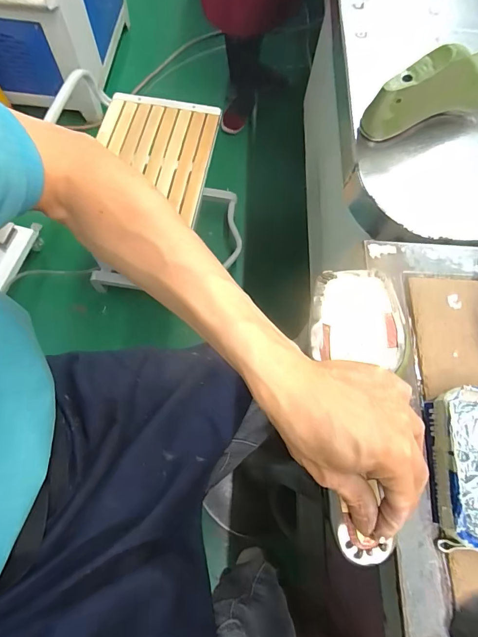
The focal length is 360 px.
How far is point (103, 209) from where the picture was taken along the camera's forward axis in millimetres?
247

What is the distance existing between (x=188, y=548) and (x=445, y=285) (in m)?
0.41

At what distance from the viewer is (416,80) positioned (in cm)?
39.9

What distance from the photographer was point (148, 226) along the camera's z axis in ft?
0.81

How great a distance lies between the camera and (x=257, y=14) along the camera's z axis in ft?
3.67

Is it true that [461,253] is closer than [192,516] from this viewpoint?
Yes

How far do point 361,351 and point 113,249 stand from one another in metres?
0.20

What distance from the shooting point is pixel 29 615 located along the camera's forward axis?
32.3cm

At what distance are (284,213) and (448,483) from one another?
131.2 centimetres

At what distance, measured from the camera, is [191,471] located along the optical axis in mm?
453

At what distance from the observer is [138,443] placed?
448 millimetres

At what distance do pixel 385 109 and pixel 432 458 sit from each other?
383mm

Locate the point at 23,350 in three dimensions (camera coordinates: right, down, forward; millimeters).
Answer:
(-182, 26, 305)

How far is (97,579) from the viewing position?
354mm

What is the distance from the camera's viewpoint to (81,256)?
4.177ft

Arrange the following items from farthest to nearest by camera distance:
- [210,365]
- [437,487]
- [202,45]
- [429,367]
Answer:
1. [202,45]
2. [210,365]
3. [429,367]
4. [437,487]

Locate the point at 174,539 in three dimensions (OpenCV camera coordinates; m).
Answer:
(-0.072, 0.243, 0.413)

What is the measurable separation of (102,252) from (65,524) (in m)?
0.29

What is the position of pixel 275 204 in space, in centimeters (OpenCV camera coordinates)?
(15.0, -48.0, 148.3)

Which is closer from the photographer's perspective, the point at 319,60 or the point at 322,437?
the point at 322,437

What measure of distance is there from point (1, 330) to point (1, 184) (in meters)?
0.12

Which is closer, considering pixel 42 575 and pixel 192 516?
pixel 42 575

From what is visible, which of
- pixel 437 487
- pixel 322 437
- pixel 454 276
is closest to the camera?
pixel 322 437
